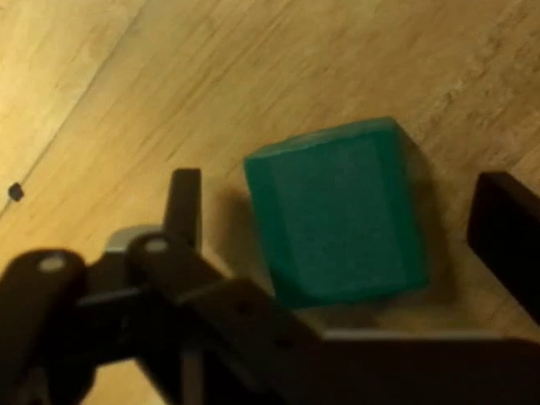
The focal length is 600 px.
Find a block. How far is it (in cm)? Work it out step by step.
Pixel: (337, 215)
Opposite edges: (255, 232), (415, 201)
Size in pixels = √((415 - 255)² + (232 - 201)²) = 163 px
Real size ≈ 4.3 cm
Depth = focal length × real size / size in pixels = 600 × 4.3 / 163 = 15.8 cm
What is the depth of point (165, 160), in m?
0.196
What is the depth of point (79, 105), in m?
0.200
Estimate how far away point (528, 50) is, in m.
0.168
